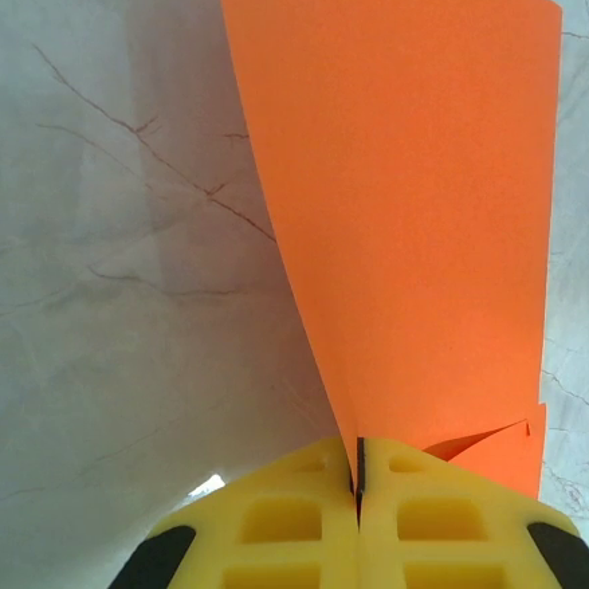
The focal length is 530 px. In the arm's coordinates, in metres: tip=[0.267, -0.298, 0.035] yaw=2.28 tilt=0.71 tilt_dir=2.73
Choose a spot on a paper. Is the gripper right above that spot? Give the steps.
Paper: at (399, 86)
Where the gripper would land: (307, 432)
Error right in the image ≈ 0.017 m
Error up in the image ≈ 0.067 m
Image right, in the arm's axes = (cos(yaw), sin(yaw)) = (cos(2.28), sin(2.28)) = (-0.651, 0.759)
Image up, in the arm's axes = (-sin(yaw), cos(yaw)) = (-0.759, -0.651)
Move = error right × image right + error up × image up = 0.017 × (-0.651, 0.759) + 0.067 × (-0.759, -0.651) = (-0.062, -0.031) m
New position = tip + move = (0.267, -0.298) + (-0.062, -0.031) = (0.205, -0.329) m
Distance to move = √((-0.062)² + (-0.031)²) = 0.069 m
Lined up (within 0.02 m)? 0.069 ≥ 0.02, so no
